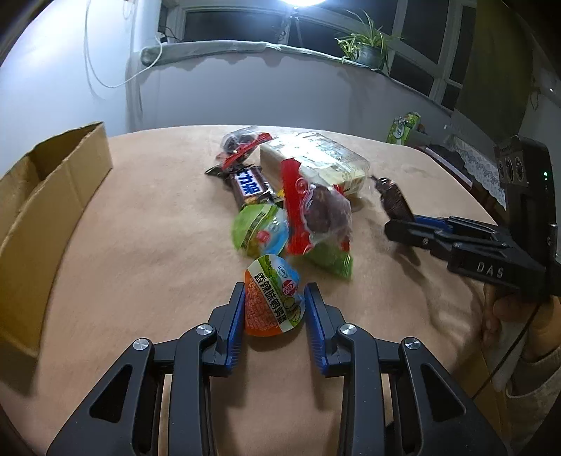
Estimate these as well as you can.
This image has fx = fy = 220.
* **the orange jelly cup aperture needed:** 2.6 centimetres.
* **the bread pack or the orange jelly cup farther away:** The bread pack.
